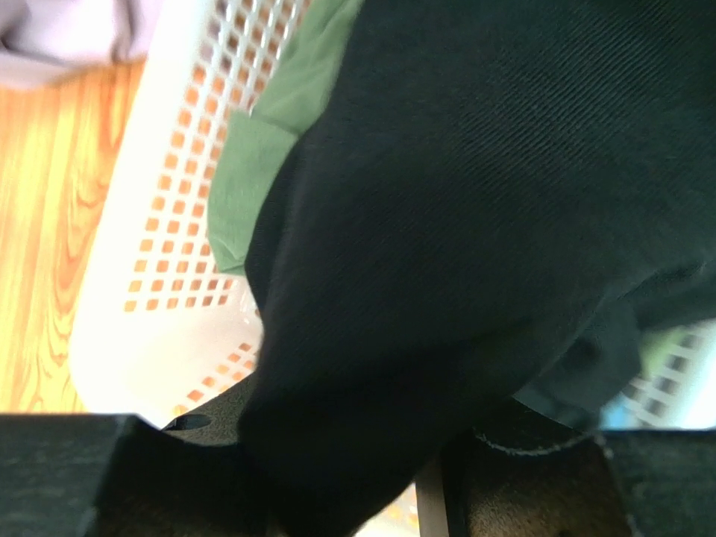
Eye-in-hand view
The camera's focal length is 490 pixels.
The z-distance from the camera to point (541,144) is 7.5 centimeters.
The photo places point (427,177) at a depth of 7.5 centimeters.
In terms of distance to the camera, between point (464,69) and point (109,162) the larger belongs to point (109,162).
